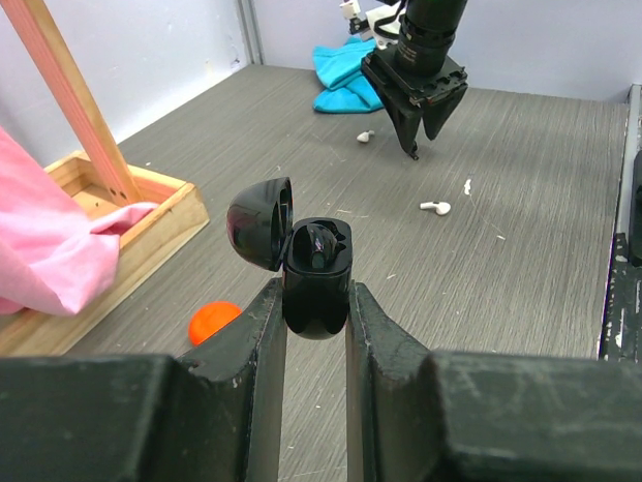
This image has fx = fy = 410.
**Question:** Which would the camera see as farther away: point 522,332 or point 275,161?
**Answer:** Point 275,161.

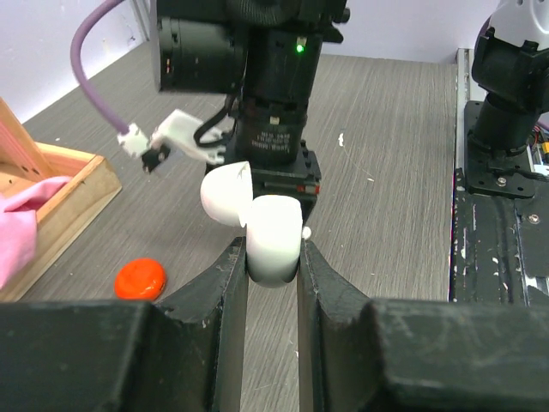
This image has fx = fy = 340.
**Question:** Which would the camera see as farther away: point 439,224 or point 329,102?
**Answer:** Point 329,102.

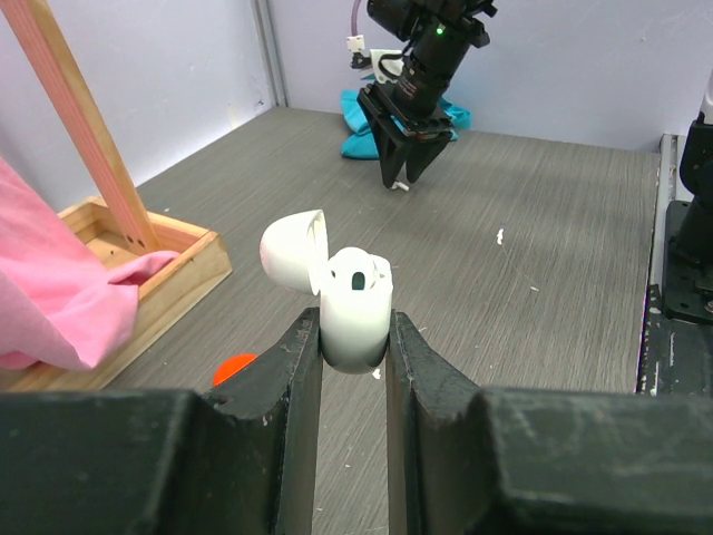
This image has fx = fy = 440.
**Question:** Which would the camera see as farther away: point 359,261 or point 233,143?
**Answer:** Point 233,143.

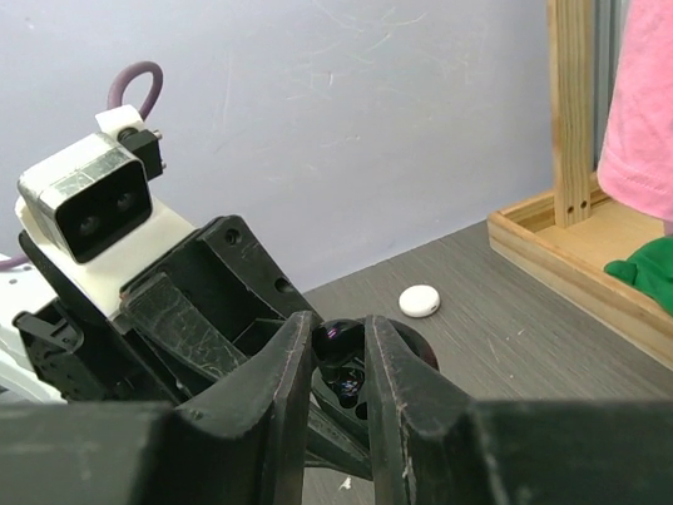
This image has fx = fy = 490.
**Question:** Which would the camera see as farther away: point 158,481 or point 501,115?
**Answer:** Point 501,115.

